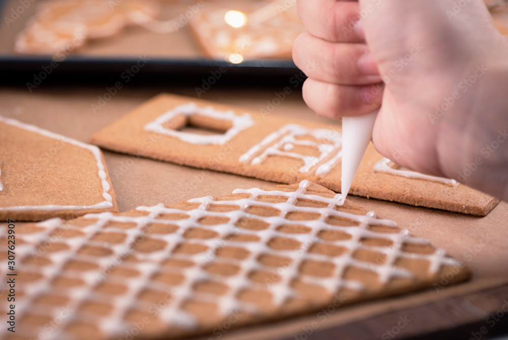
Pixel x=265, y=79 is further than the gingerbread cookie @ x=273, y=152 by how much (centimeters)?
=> 5.9 cm
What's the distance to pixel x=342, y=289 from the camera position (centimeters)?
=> 21.1 cm
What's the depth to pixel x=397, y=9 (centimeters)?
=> 21.1 cm
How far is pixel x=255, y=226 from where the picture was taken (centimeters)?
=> 23.2 cm
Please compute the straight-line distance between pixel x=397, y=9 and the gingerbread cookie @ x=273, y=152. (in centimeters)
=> 8.4 cm
